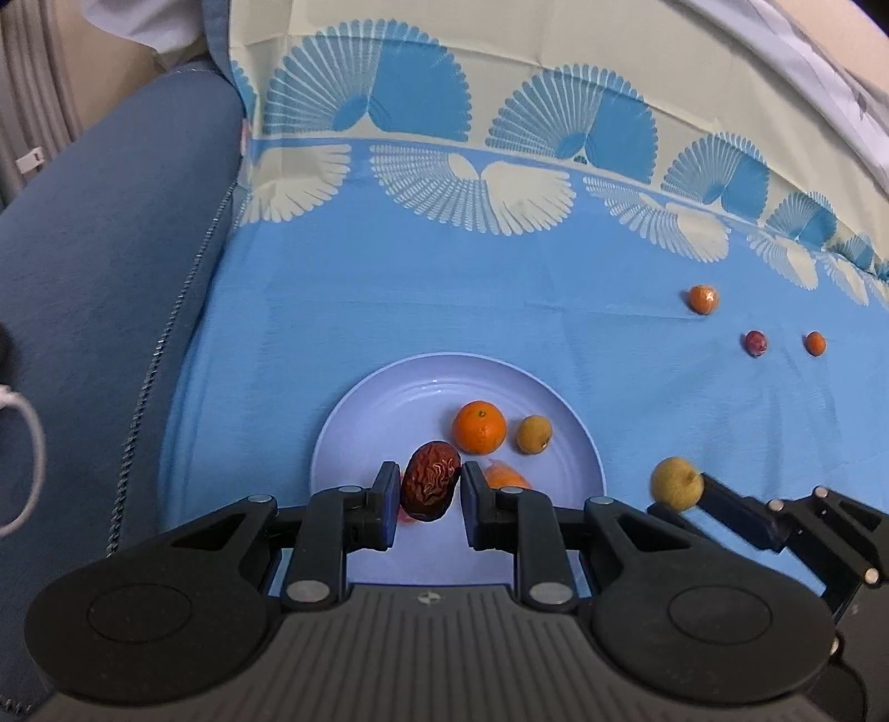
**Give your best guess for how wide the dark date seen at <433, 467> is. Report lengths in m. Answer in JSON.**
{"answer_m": 0.018}

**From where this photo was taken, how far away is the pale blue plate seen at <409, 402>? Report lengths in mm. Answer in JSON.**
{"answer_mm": 306}

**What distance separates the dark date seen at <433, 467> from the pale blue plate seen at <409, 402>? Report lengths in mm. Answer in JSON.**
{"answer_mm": 170}

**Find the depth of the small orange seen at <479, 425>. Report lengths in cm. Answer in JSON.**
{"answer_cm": 28.1}

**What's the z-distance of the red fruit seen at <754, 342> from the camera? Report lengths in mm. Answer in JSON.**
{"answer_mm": 390}

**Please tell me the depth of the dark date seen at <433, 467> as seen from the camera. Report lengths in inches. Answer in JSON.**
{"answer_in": 5.4}

